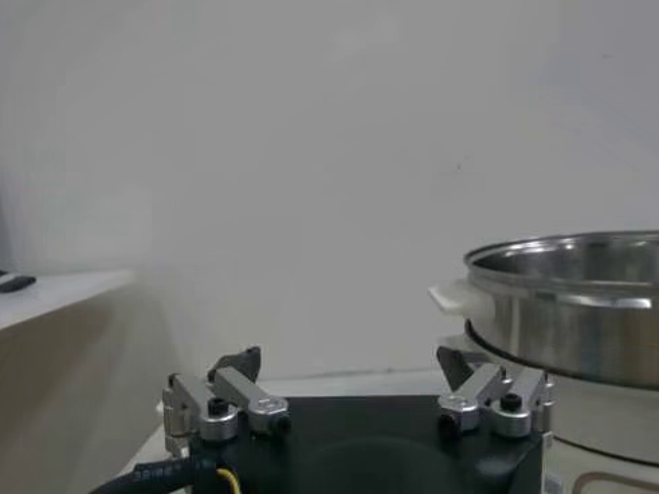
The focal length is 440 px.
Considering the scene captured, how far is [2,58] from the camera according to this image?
0.710 meters

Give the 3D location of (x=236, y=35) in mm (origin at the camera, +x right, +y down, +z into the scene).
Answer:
(-143, -325, 678)

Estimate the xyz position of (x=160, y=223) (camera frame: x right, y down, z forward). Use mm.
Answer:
(-280, -39, 729)

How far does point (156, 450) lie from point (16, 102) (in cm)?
60.0

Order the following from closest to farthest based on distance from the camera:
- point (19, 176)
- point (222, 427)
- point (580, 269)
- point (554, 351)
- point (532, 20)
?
point (222, 427), point (554, 351), point (580, 269), point (532, 20), point (19, 176)

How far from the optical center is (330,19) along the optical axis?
66.5cm

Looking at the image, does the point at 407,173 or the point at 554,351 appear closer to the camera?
the point at 554,351

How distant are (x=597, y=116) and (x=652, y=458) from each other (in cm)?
52.4

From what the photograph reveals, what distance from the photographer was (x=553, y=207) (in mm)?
678

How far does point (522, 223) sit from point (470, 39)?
288 millimetres

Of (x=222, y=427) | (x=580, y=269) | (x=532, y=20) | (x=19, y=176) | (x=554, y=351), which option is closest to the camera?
(x=222, y=427)

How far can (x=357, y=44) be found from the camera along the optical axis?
0.667 metres

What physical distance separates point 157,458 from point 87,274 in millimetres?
323

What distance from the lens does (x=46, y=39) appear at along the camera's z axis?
0.701 meters

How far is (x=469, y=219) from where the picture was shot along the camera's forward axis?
69.1 cm

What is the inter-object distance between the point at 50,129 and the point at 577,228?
86.2 cm

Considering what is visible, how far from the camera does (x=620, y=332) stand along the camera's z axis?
29.1cm

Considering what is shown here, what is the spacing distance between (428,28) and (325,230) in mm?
339

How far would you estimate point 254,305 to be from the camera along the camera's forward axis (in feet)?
2.416

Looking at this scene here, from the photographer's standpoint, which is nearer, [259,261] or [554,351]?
[554,351]

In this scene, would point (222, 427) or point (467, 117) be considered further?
point (467, 117)

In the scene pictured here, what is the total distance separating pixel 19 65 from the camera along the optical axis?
0.709 m

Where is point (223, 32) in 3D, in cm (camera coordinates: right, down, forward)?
(-16.4, -33.0, 67.9)
